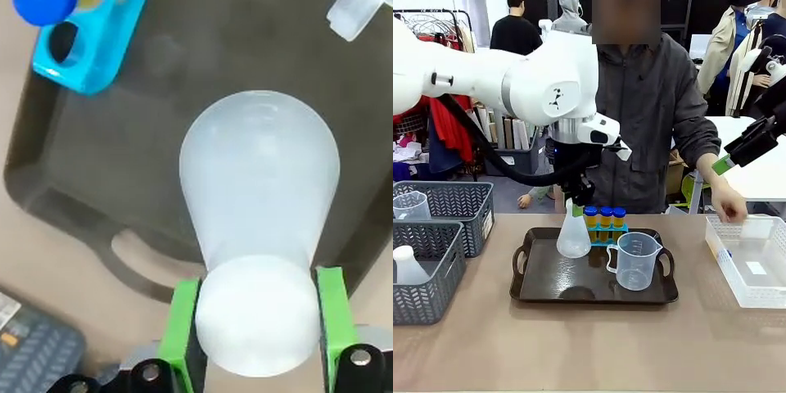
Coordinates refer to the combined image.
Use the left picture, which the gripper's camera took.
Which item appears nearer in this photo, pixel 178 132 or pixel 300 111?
pixel 300 111

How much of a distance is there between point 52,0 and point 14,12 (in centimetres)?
15.4

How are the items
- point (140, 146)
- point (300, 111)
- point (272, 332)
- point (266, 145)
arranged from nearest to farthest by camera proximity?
1. point (272, 332)
2. point (266, 145)
3. point (300, 111)
4. point (140, 146)

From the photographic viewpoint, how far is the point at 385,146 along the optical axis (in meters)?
0.325

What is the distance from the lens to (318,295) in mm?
135

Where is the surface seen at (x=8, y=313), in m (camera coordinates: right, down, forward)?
(-0.181, 0.114, 0.433)

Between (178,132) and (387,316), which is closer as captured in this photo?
(178,132)

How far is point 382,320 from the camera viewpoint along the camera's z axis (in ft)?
1.276

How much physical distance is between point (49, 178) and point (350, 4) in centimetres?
28.0

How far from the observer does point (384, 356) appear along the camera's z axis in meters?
0.105

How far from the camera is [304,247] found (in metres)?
0.157

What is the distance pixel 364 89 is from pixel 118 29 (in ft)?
0.559

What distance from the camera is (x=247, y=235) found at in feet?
0.501

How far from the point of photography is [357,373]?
0.099m

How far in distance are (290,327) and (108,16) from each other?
219mm

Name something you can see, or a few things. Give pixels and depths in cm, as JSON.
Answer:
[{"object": "translucent white conical flask", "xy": [260, 189], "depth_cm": 17.7}]

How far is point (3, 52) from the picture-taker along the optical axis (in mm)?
360

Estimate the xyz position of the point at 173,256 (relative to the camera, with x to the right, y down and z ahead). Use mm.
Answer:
(-19, 50, 399)
